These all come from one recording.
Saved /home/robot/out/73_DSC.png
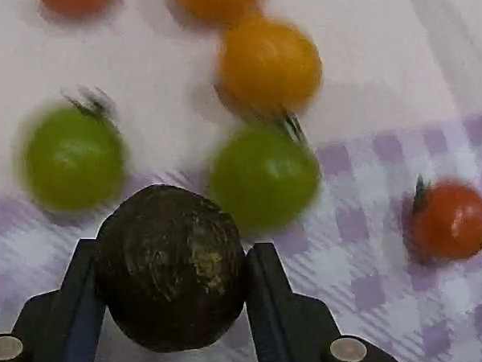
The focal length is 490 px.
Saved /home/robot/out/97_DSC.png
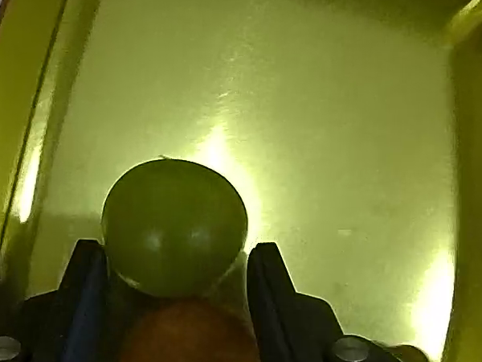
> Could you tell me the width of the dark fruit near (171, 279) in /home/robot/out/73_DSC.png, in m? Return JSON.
{"answer_m": 0.035}
